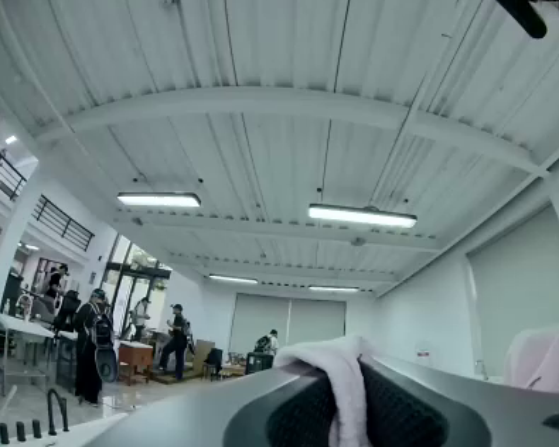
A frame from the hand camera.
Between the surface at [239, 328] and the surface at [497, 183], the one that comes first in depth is the surface at [497, 183].
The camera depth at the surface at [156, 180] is 2.83 metres.
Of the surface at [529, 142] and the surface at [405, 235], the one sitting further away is the surface at [405, 235].
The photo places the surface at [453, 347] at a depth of 2.09 metres.
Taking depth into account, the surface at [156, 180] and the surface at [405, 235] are 3.58 metres apart.
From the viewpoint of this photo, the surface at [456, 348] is 2.02 metres away.
